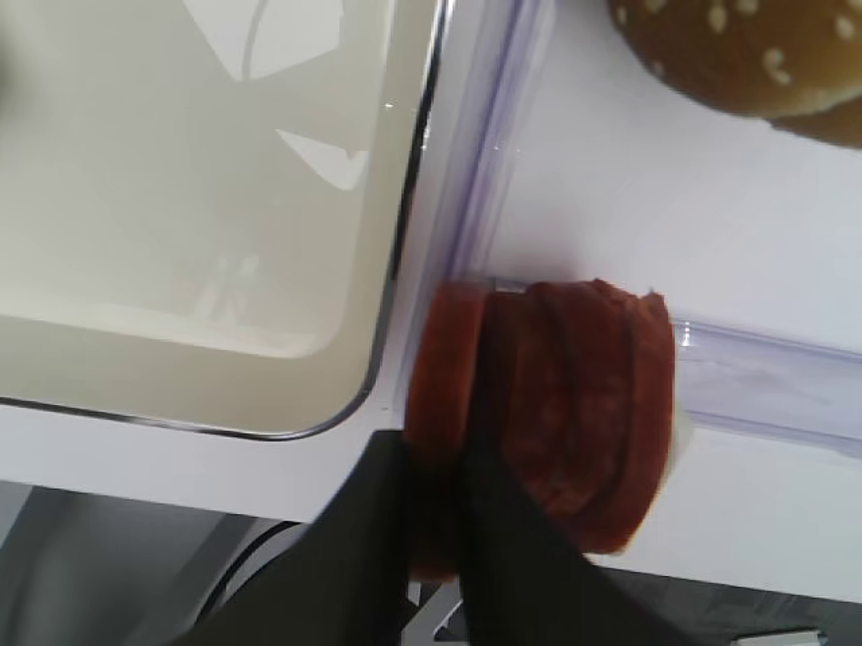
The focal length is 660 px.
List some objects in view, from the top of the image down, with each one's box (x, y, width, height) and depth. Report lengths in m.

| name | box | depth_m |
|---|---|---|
| sesame burger bun | [609, 0, 253, 118] | 0.085 |
| beige tray | [0, 0, 442, 437] | 0.170 |
| clear plastic tray | [455, 3, 407, 448] | 0.168 |

